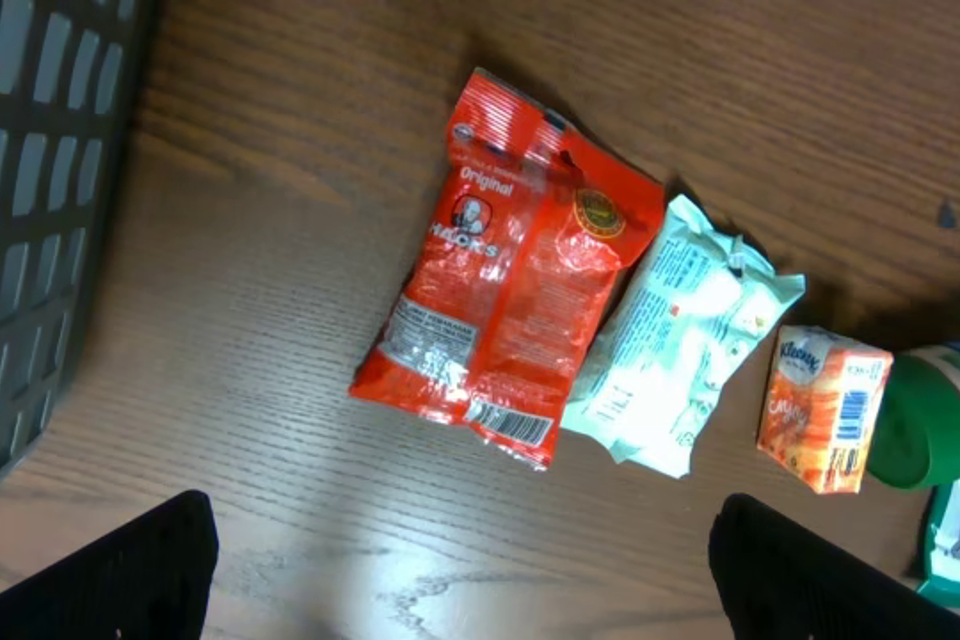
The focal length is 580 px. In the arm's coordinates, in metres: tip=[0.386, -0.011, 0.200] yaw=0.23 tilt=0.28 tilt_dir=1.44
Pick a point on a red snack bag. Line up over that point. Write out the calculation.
Red snack bag: pixel (548, 216)
Going straight down, the gripper lands at: (417, 319)
Offset right in the picture ≈ 0.058 m
Offset up in the picture ≈ 0.048 m
Picture right, in the arm's axes = (cos(yaw), sin(yaw)) = (cos(0.23), sin(0.23)) = (0.974, 0.228)
Picture up, in the arm's axes = (-sin(yaw), cos(yaw)) = (-0.228, 0.974)
Move = offset right · picture right + offset up · picture up = 0.058 · (0.974, 0.228) + 0.048 · (-0.228, 0.974) = (0.046, 0.060) m
Goal = tip + move = (0.386, -0.011) + (0.046, 0.060) = (0.432, 0.049) m
Distance to move = √(0.046² + 0.060²) = 0.076 m
Lined up before the move (within 0.02 m)? 0.076 ≥ 0.02, so no
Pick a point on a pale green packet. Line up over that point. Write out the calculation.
Pale green packet: pixel (706, 303)
Going straight down, the gripper lands at: (417, 319)
Offset right in the picture ≈ 0.141 m
Offset up in the picture ≈ 0.007 m
Picture right, in the arm's axes = (cos(yaw), sin(yaw)) = (cos(0.23), sin(0.23)) = (0.974, 0.228)
Picture up, in the arm's axes = (-sin(yaw), cos(yaw)) = (-0.228, 0.974)
Move = offset right · picture right + offset up · picture up = 0.141 · (0.974, 0.228) + 0.007 · (-0.228, 0.974) = (0.136, 0.039) m
Goal = tip + move = (0.386, -0.011) + (0.136, 0.039) = (0.522, 0.028) m
Distance to move = √(0.136² + 0.039²) = 0.141 m
Lined up before the move (within 0.02 m)? 0.141 ≥ 0.02, so no
